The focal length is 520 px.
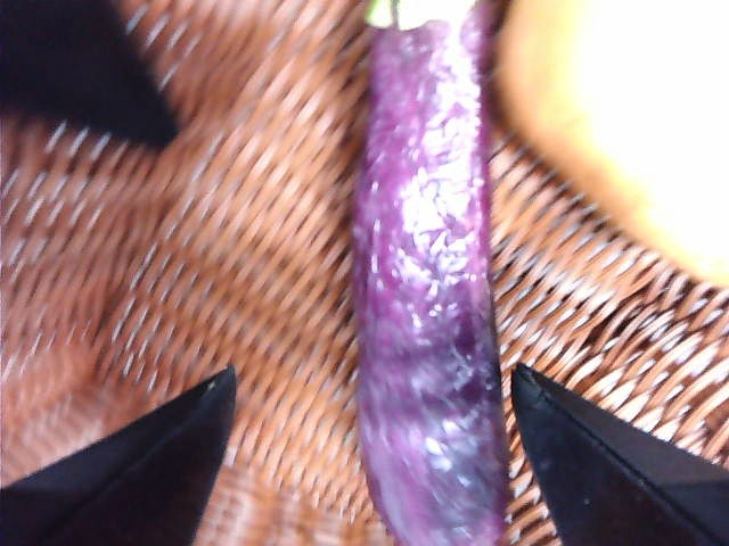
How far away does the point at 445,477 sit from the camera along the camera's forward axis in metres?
0.096

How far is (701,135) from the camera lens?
3.80 inches

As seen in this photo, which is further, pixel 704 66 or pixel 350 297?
pixel 350 297

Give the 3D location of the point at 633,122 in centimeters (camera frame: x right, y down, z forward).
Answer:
(4.9, -2.9, 9.8)

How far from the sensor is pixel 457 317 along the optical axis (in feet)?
0.330

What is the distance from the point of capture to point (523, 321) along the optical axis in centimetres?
13.9

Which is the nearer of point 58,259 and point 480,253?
point 480,253

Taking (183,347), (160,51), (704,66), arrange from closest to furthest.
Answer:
1. (704,66)
2. (160,51)
3. (183,347)

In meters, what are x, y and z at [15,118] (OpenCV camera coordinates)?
(-0.072, -0.032, 0.105)

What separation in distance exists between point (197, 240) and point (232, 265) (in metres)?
0.011

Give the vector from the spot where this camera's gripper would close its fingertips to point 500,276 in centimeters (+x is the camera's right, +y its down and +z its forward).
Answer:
(3.3, -2.6, 0.2)

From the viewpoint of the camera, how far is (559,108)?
0.102 m

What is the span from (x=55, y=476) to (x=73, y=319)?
0.090 metres

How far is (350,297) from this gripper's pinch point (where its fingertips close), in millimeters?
22

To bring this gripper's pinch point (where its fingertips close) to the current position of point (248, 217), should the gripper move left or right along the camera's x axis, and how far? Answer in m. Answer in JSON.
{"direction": "left", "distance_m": 0.032}

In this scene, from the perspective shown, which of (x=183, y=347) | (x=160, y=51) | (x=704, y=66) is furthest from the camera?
(x=183, y=347)

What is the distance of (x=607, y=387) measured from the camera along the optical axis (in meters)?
0.137

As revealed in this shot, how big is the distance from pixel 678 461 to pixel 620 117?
0.205ft

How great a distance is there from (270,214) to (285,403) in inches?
2.16

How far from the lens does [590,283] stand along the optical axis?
133 mm

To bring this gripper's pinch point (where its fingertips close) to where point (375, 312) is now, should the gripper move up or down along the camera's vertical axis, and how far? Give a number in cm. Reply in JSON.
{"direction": "up", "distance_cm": 1.9}

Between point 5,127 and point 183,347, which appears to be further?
point 183,347

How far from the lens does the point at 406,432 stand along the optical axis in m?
0.101

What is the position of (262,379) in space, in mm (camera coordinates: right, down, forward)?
(-31, 30, 147)

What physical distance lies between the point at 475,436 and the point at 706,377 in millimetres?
75

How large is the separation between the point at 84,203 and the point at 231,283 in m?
0.040

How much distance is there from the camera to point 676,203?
10.1cm
